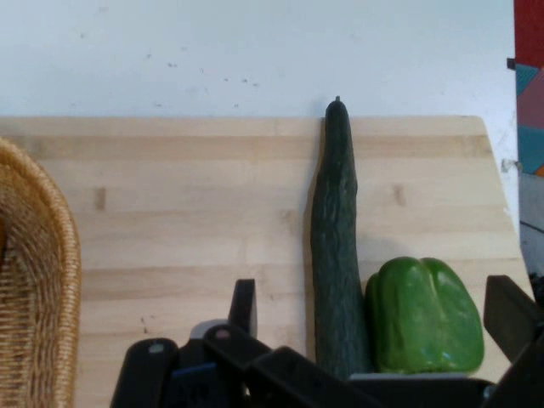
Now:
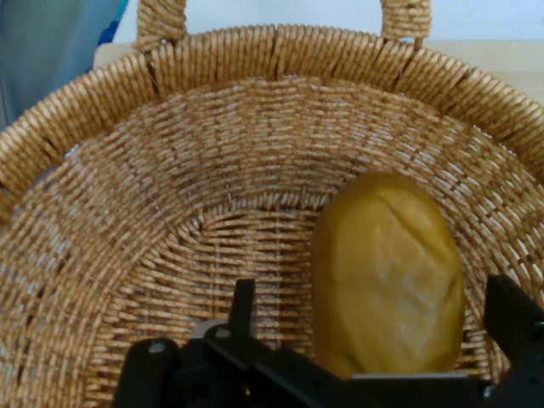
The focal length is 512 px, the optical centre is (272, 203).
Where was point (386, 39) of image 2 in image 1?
out of view
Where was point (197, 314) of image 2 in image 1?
out of view
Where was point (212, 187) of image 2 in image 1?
out of view
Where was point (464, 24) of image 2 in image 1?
[102, 106]
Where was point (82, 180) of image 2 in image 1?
out of view
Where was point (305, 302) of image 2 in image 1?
out of view
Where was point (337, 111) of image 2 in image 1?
out of view
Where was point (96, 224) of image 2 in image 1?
out of view
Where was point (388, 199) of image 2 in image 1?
out of view
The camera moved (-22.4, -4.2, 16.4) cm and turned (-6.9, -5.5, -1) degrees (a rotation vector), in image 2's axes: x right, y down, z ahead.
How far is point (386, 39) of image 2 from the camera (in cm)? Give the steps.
In image 1: out of view, so can't triangulate
Depth ≈ 19.3 cm
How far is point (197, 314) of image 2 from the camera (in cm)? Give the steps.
In image 1: out of view, so can't triangulate
Depth ≈ 22.6 cm
